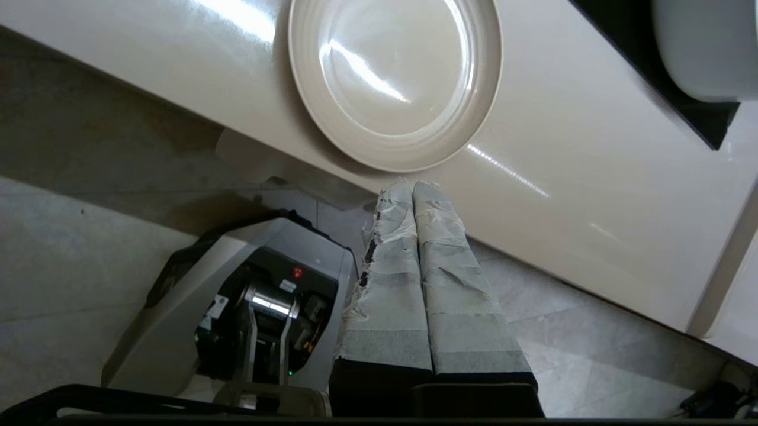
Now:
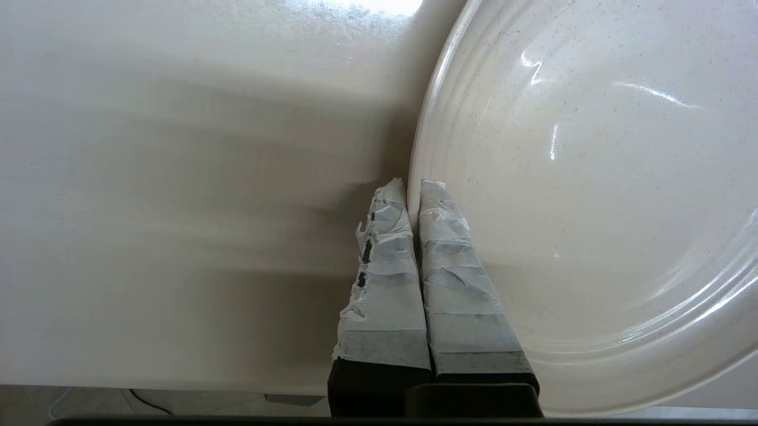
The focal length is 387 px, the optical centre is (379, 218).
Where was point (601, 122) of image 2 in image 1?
[394, 31]
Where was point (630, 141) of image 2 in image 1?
[406, 45]
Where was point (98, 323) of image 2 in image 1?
[125, 46]
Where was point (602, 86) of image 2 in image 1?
[394, 15]
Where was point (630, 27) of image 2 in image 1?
out of view
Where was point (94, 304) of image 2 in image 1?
[128, 34]
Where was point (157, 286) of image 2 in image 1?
[166, 37]
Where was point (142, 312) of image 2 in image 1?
[153, 49]
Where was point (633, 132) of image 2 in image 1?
[408, 41]
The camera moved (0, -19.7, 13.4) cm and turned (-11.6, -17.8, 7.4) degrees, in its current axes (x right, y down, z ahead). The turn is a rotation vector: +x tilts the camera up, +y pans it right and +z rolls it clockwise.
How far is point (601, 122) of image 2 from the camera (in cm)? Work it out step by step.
In image 1: (394, 31)
Lens distortion: small
With the camera's turn undone = (394, 31) rotated by (11.6, 17.8, -7.4) degrees = (495, -102)
Parallax in y = -102 - 122 = -224 px
Pixels from centre = -102 - 218 = -320 px
Depth = (focal length * move down - pixels from centre * move ahead) / parallax = (387 * (-19.7) - (-320) * 13.4) / (-224) = (-7623.9 - (-4288)) / (-224) = -3335.9 / (-224) = 14.9 cm
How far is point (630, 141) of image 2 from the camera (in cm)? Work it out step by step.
In image 1: (406, 45)
Lens distortion: small
With the camera's turn undone = (406, 45) rotated by (11.6, 17.8, -7.4) degrees = (512, -89)
Parallax in y = -89 - 141 = -230 px
Pixels from centre = -89 - 218 = -307 px
Depth = (focal length * move down - pixels from centre * move ahead) / parallax = (387 * (-19.7) - (-307) * 13.4) / (-230) = (-7623.9 - (-4113.8)) / (-230) = -3510.1 / (-230) = 15.3 cm
